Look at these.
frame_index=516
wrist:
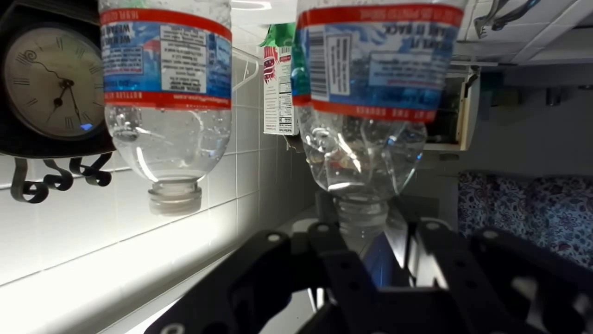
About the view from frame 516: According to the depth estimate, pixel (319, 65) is 13.3 cm from the camera.
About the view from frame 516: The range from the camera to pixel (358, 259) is 10.0 cm.
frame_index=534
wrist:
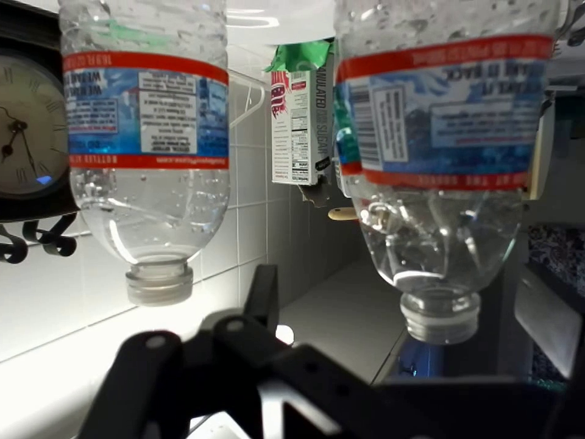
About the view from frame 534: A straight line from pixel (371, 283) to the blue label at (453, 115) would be 115.6 cm long.
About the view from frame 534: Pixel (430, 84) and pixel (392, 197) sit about 3.8 cm from each other.
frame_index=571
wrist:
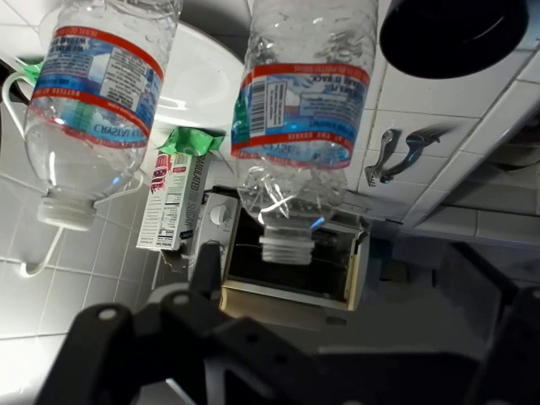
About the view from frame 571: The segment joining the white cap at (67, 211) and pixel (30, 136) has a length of 4.2 cm.
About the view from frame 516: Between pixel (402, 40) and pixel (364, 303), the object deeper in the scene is pixel (402, 40).
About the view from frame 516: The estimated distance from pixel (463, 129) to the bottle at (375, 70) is 76.1 cm.
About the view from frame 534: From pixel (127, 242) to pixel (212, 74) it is 7.5 cm.
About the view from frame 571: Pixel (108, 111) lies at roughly 21.0 cm from the camera.
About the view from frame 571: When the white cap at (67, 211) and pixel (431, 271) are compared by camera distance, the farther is pixel (431, 271).
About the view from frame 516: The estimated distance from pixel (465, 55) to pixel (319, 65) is 66.3 cm.
